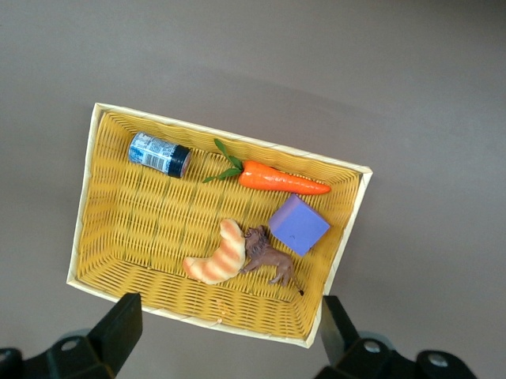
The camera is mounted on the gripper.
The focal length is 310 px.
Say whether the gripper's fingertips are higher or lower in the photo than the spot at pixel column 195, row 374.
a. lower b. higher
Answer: b
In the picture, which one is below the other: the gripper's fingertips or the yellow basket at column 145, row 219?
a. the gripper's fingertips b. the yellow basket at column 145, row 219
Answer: a
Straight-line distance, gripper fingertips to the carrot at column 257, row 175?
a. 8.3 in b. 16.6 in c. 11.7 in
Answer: c
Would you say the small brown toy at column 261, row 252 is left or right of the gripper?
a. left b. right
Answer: b
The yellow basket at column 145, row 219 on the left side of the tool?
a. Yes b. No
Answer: a
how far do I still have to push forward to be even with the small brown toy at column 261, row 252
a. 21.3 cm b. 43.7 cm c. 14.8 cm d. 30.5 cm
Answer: d
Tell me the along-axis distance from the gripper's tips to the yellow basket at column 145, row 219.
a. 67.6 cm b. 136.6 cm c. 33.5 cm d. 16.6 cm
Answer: c
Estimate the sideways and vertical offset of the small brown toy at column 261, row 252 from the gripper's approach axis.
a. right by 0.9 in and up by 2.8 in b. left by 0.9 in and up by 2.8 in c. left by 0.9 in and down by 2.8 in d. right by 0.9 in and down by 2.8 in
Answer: d
